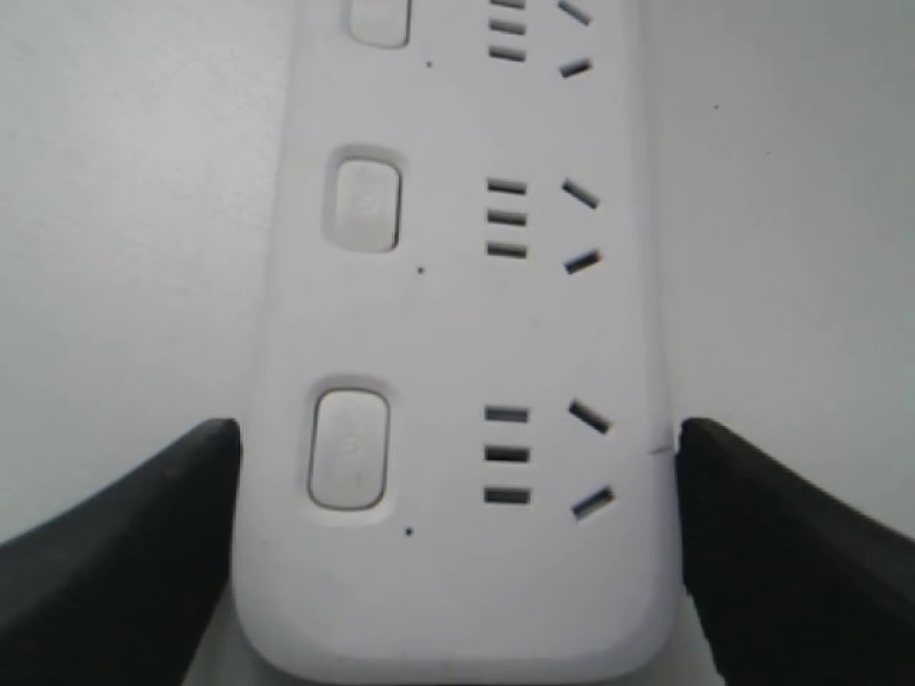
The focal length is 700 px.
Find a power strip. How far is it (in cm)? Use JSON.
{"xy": [459, 496], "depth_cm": 10.9}
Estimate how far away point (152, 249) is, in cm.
13.5
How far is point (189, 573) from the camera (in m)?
0.099
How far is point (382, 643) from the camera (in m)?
0.100
